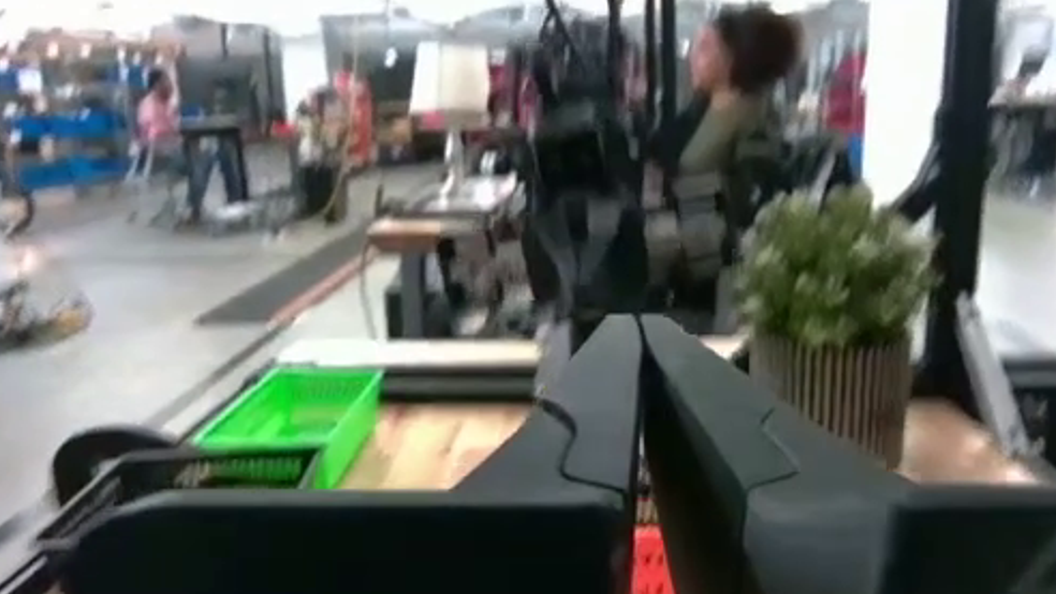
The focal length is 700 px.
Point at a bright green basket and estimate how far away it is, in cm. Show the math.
Location: (308, 408)
Edges: (244, 392), (368, 436)
Size in the image = sqrt((368 - 244)**2 + (436 - 392)**2) = 132 px
True size ~ 12.4 cm
Distance = focal length * true size / size in the image = 700 * 12.4 / 132 = 65.8 cm
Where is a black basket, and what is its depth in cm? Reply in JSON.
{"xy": [144, 472], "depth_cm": 53.1}
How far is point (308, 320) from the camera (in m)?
3.331
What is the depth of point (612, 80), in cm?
45.7
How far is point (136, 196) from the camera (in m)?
4.963
